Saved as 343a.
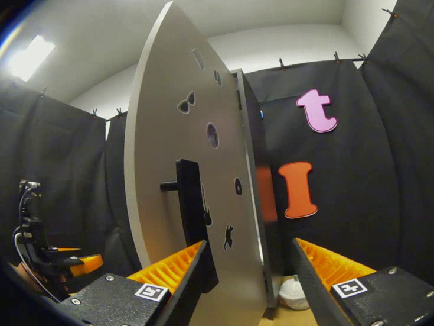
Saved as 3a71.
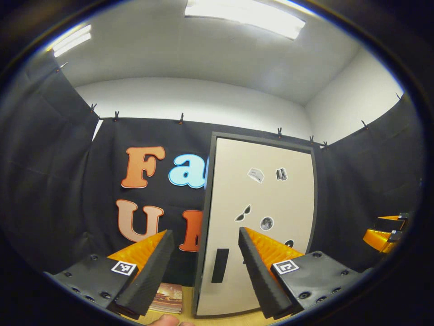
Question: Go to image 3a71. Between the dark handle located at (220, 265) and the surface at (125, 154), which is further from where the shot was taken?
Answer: surface at (125, 154)

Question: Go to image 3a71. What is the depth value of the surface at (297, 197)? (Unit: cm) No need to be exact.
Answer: 41

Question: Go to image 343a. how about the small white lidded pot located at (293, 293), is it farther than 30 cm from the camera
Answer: yes

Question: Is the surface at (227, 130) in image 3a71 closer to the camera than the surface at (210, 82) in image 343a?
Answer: no

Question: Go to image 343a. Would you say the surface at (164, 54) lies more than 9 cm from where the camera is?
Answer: yes

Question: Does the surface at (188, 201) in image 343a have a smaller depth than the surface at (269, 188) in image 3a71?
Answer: yes

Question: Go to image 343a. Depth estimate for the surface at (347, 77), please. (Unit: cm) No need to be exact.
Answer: 80

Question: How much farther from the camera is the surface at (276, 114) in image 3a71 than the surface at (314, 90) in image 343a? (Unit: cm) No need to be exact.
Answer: 108

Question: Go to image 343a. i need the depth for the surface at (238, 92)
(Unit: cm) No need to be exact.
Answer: 51

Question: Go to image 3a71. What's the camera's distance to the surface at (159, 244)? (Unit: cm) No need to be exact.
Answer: 10

